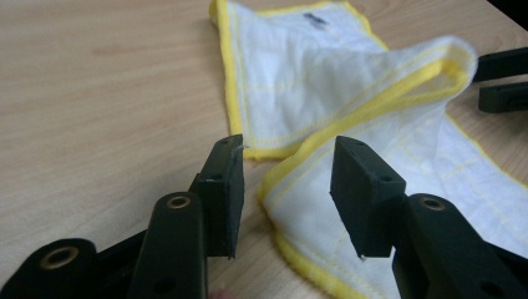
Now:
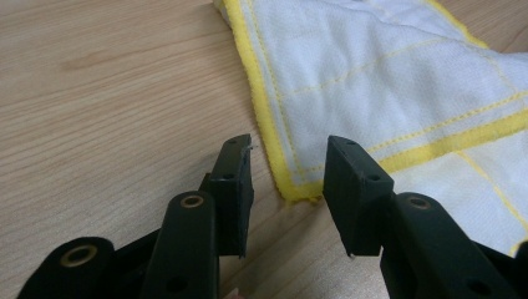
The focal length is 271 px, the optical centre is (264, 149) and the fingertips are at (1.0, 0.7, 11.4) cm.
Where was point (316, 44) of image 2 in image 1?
[277, 58]
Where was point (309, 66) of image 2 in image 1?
[269, 73]
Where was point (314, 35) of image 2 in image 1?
[276, 52]
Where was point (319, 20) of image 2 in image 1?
[281, 42]
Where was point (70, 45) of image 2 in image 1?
[98, 36]
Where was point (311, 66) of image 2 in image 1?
[271, 73]
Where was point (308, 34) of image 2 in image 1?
[272, 50]
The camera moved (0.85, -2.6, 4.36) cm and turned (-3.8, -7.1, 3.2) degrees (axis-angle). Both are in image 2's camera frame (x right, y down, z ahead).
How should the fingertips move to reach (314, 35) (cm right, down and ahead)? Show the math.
Same point in image 1: (276, 52)
Lens distortion: small
Corrected for the turn = (276, 52) rotated by (3.8, 7.1, -3.2) degrees = (305, 28)
Disparity in x = 305 − 314 = -9 px, too small to triangulate
Estimated depth ≈ 12.8 cm
Right of the camera = (x − centre x) × depth ÷ focal length = (314 − 264) × 12.8 ÷ 271 = 2.4 cm
Down from the camera = (y − centre y) × depth ÷ focal length = (35 − 149) × 12.8 ÷ 271 = -5.4 cm
Offset = (right, down, depth) − fingertips = (2.4, -5.4, 12.8) − (1.0, 0.7, 11.4) = (1.4, -6.1, 1.4) cm
If I closed now, would that point be between the fingertips? no
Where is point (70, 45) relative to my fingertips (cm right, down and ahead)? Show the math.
Same point in image 1: (98, 36)
Lens distortion: small
Corrected for the turn = (98, 36) rotated by (3.8, 7.1, -3.2) degrees = (131, 31)
Disparity in x = 131 − 70 = 61 px
Pixels from centre = 131 − 264 = -133 px
Depth = (focal length × move right − pixels from centre × move ahead) ÷ disparity = (271 × 0.85 − (-133) × 4.36) ÷ 61 = (230.35 − (-579.88)) ÷ 61 = 810.23 ÷ 61 = 13.3 cm
Right of the camera = (x − centre x) × depth ÷ focal length = (70 − 264) × 13.3 ÷ 271 = -9.5 cm
Down from the camera = (y − centre y) × depth ÷ focal length = (45 − 149) × 13.3 ÷ 271 = -5.1 cm
Offset = (right, down, depth) − fingertips = (-9.5, -5.1, 13.3) − (1.0, 0.7, 11.4) = (-10.5, -5.8, 1.9) cm
If I closed now, would that point be between the fingertips? no
